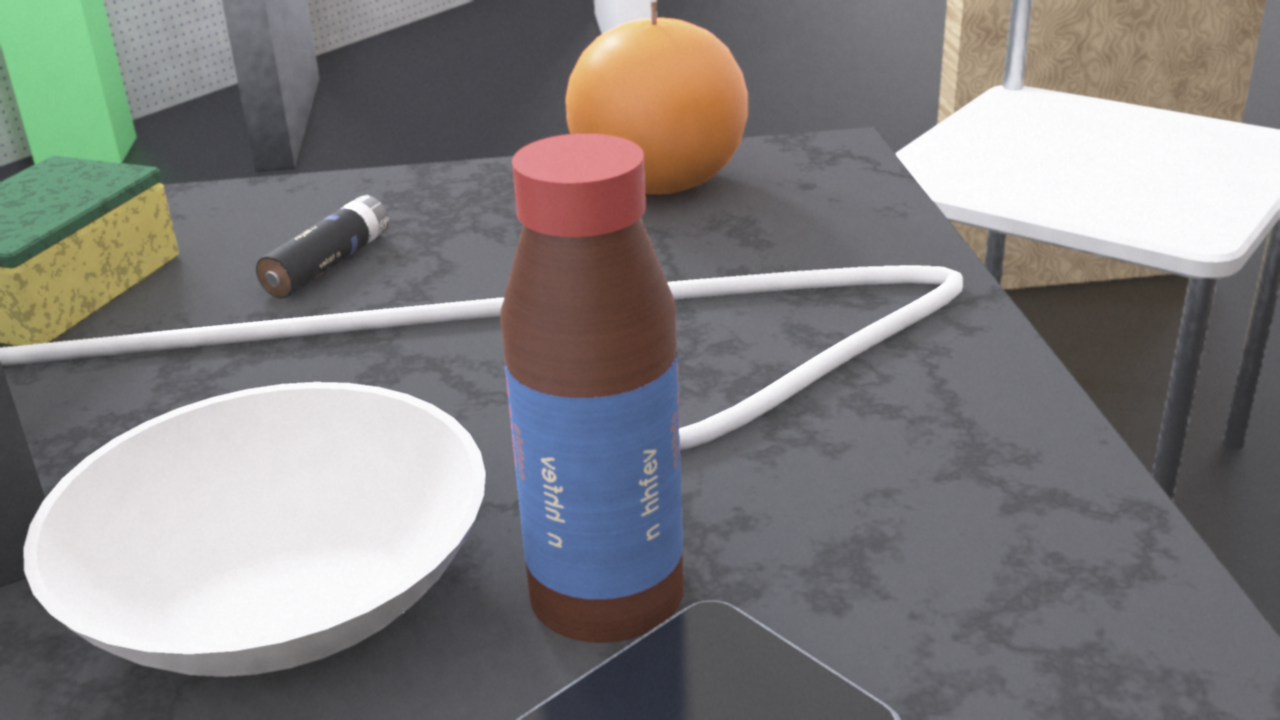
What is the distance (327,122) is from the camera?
3.199 m

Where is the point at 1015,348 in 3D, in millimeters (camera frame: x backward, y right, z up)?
(-472, 134, 4)

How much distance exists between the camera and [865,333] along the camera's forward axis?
0.472m

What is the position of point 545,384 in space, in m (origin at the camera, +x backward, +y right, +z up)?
(-0.311, -0.022, -0.006)

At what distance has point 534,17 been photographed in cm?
391.8

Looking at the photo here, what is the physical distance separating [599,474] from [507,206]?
0.979 ft

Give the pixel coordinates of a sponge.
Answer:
(76, 242)

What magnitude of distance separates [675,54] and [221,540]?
0.286 meters

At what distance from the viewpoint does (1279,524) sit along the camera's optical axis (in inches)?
68.03

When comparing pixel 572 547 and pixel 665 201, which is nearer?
pixel 572 547

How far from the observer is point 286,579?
37.0 cm

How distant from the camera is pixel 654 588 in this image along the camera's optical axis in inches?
13.61

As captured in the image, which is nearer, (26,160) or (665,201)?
(665,201)

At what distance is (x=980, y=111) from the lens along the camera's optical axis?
1.783 meters

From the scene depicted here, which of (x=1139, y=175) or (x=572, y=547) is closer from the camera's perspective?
(x=572, y=547)

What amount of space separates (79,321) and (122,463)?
156 mm

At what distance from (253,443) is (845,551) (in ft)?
0.591

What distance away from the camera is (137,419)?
1.489ft
